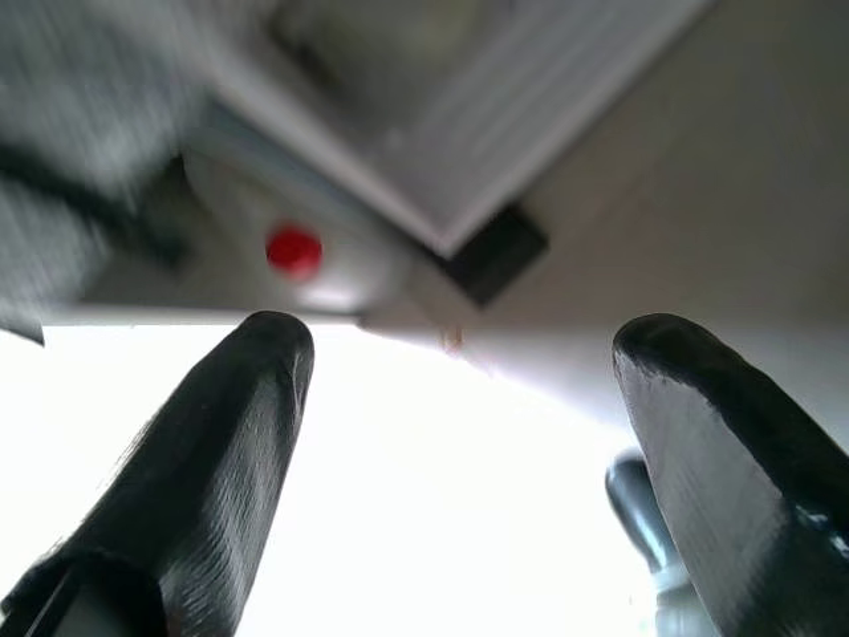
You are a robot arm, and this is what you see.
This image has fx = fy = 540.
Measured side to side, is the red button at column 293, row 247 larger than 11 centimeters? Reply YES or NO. NO
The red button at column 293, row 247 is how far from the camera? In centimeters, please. approximately 42.9 centimeters
